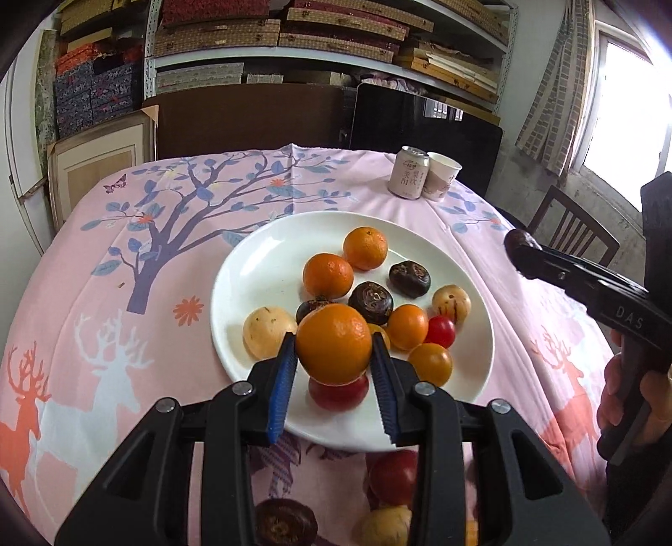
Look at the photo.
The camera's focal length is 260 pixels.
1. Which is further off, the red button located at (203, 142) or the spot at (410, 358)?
Not in this picture
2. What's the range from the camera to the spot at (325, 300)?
220 mm
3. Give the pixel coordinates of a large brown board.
(252, 122)
